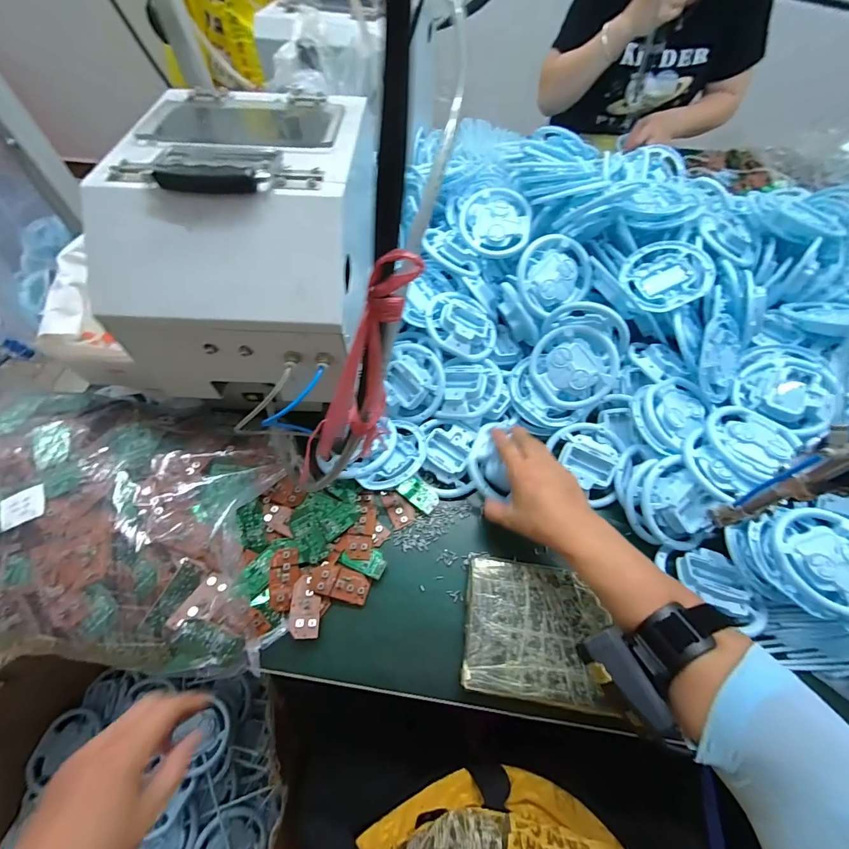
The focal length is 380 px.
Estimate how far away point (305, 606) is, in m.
0.391
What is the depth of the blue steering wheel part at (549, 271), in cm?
50.0
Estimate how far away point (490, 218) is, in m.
0.537
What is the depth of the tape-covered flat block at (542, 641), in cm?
39.1
